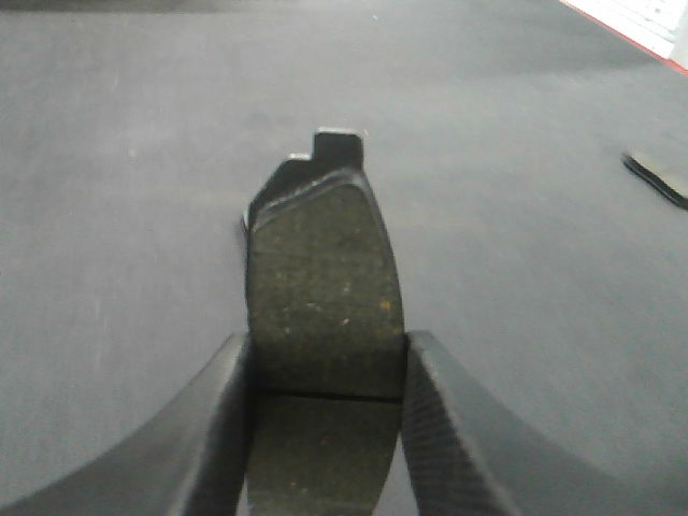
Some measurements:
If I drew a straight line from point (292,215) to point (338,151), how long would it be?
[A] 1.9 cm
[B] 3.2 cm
A
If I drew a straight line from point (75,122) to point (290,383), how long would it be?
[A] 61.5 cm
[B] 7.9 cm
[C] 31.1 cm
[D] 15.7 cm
A
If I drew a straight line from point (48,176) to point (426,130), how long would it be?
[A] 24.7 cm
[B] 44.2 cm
B
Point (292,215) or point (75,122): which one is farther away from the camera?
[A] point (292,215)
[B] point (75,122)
B
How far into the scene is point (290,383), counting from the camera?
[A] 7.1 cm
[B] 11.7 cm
B
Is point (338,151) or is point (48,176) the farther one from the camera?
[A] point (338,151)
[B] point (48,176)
B
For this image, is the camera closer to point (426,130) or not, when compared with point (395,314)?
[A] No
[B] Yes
A
